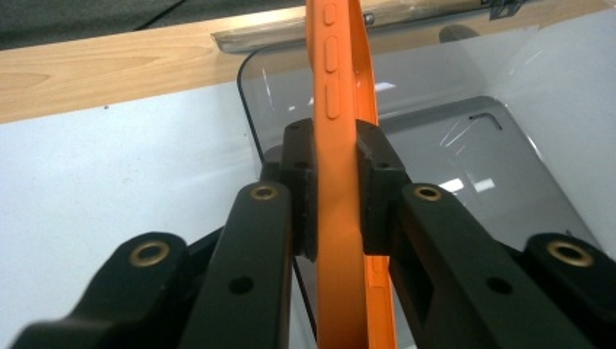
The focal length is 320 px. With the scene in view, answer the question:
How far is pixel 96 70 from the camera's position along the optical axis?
0.281 m

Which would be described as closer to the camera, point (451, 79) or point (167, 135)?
point (167, 135)

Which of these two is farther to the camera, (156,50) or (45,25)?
(45,25)

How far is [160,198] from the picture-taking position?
0.218m

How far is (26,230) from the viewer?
20.2 centimetres

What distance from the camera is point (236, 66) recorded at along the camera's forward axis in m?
0.297

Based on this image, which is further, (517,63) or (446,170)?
(517,63)

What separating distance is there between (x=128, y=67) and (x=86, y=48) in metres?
0.046

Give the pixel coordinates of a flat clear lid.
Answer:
[291, 28]

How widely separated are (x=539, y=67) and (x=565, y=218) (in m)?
0.154

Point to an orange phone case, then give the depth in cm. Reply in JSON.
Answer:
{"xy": [342, 218], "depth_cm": 8.6}

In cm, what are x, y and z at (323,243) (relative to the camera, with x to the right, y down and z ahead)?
(0.4, 1.8, 8.4)

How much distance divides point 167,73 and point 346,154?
25.3 centimetres

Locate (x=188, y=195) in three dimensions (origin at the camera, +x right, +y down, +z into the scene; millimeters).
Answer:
(-84, 15, 221)

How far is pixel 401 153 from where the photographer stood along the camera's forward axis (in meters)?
0.247

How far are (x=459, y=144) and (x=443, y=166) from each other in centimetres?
2.6

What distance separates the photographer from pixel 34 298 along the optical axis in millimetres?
187

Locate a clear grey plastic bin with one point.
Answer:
[465, 146]

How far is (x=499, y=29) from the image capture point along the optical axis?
0.316 metres

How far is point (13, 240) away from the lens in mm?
199
